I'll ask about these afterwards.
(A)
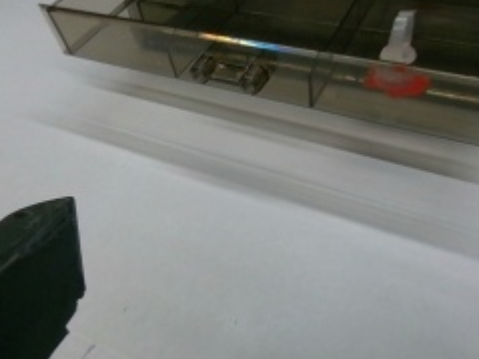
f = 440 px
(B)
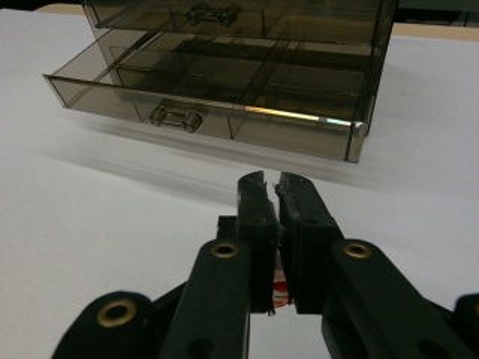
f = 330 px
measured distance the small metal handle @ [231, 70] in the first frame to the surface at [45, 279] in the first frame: 13.8 centimetres
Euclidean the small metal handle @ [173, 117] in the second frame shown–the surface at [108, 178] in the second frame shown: 7.8 centimetres
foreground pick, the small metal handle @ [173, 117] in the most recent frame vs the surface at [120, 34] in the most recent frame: the small metal handle @ [173, 117] in the most recent frame
